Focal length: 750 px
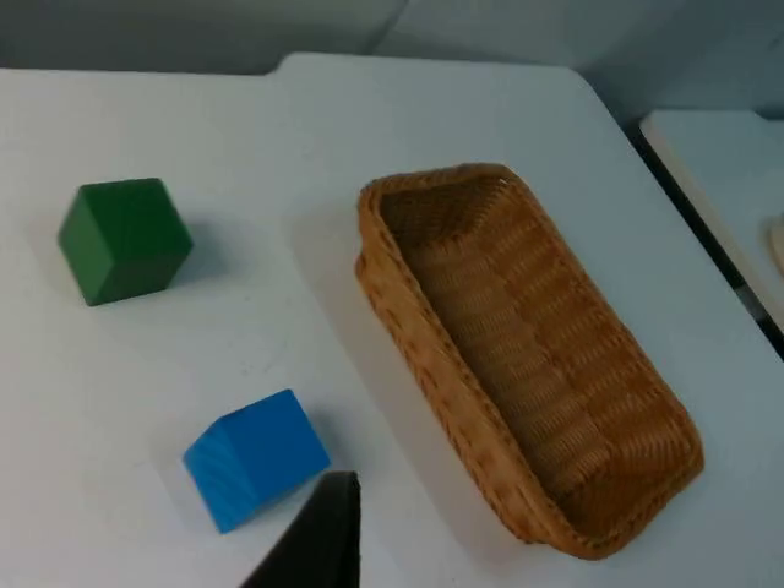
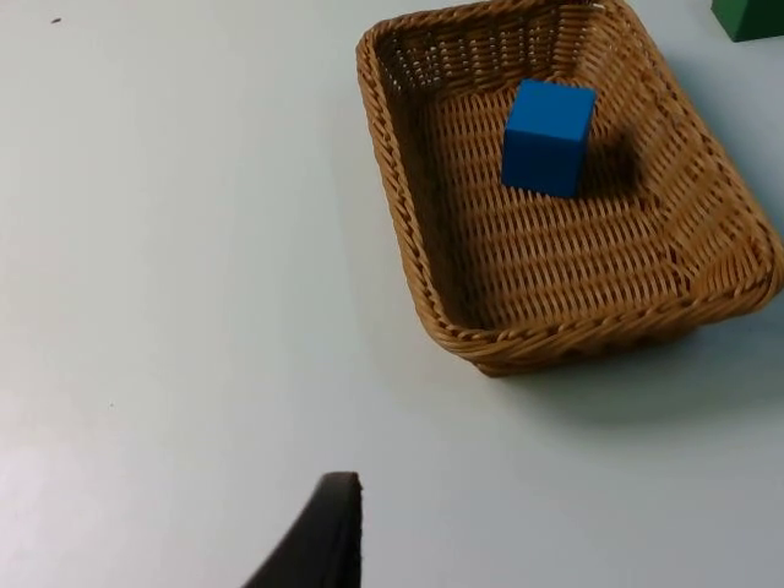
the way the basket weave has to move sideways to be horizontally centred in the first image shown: left.
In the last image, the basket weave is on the right.
